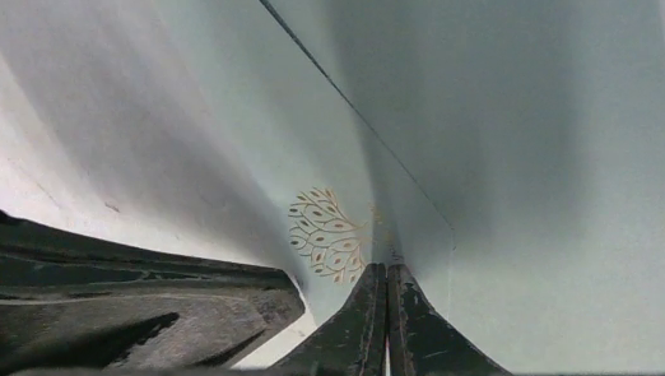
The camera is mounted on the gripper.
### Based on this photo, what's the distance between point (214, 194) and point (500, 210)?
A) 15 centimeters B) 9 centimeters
B

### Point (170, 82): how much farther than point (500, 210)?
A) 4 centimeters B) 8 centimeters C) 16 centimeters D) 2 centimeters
A

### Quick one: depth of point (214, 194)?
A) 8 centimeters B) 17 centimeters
B

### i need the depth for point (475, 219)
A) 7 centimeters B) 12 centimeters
B

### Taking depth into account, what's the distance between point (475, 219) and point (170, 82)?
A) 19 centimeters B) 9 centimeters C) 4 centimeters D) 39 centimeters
B

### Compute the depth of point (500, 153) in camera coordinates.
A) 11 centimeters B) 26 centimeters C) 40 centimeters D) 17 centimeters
A

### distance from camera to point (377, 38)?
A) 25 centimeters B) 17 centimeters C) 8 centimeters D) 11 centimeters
D

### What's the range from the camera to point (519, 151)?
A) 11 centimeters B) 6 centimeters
A

